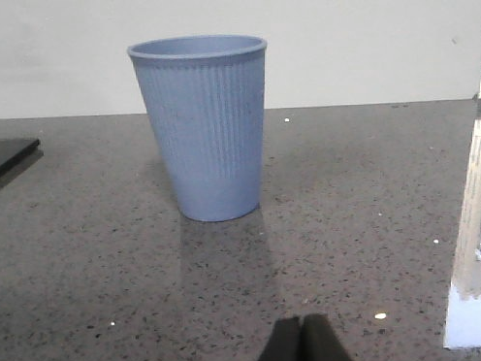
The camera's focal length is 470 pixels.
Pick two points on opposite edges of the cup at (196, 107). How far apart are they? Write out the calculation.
Real size ≈ 12.8 cm
Edge pixels: (196, 36), (196, 220)
Apparent size = 220 − 36 = 184 px
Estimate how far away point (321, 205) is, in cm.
33.6
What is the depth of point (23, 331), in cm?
22.8
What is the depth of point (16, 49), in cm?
51.8
